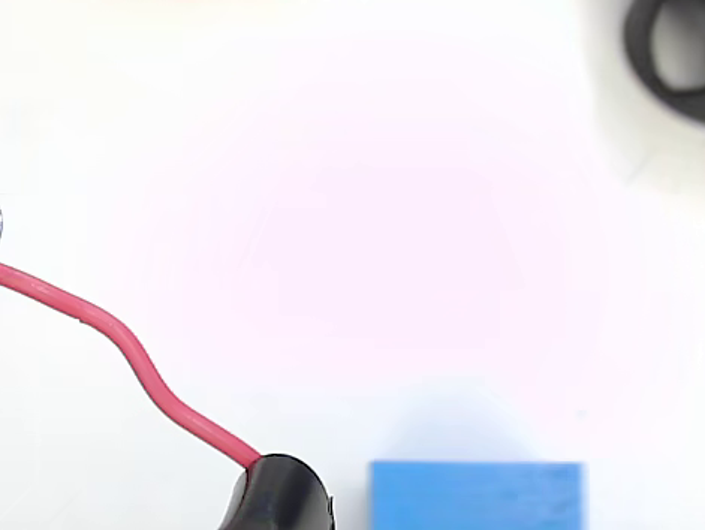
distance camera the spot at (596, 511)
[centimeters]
29.2

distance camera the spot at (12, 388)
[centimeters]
30.8

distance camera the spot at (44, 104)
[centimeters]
34.1

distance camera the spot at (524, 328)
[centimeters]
31.2

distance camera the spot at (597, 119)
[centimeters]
33.5

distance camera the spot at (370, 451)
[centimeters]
30.0

